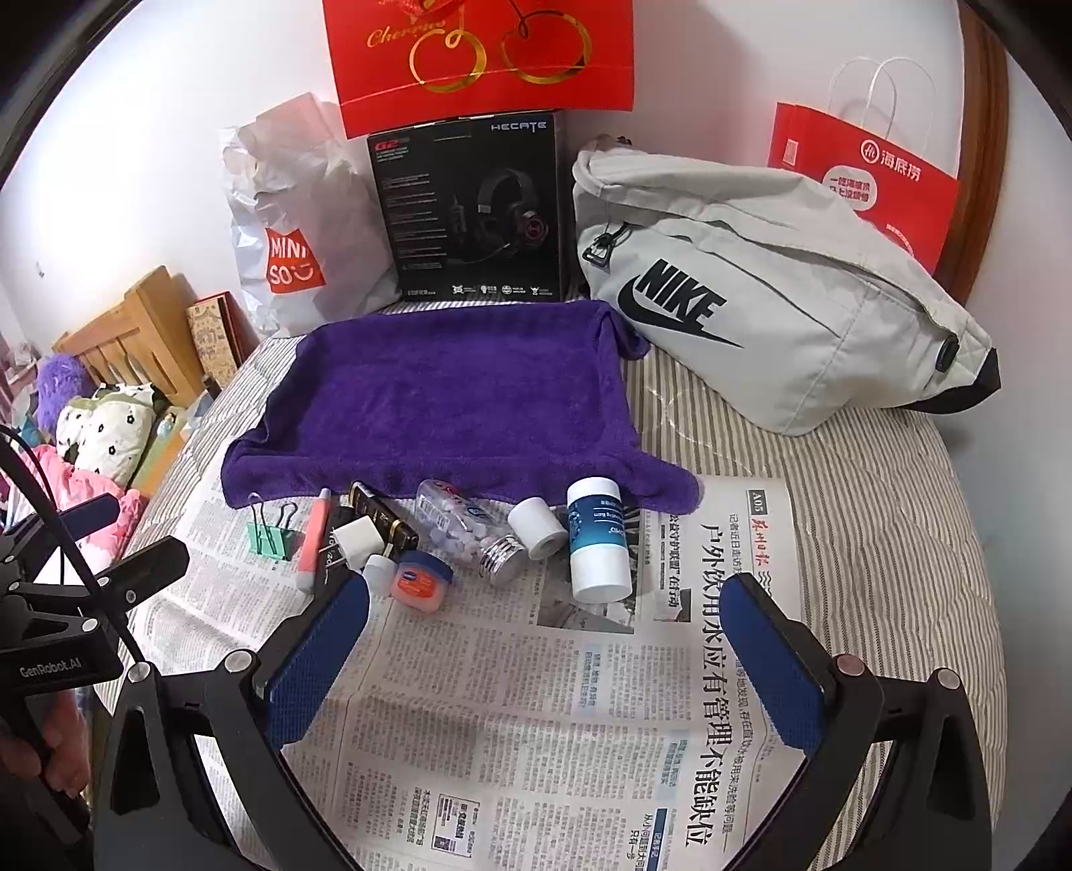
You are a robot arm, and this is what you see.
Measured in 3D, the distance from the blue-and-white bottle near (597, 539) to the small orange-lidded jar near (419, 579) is 112 mm.
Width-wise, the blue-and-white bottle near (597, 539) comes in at 35 mm.
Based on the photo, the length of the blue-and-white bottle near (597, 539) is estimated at 80 mm.
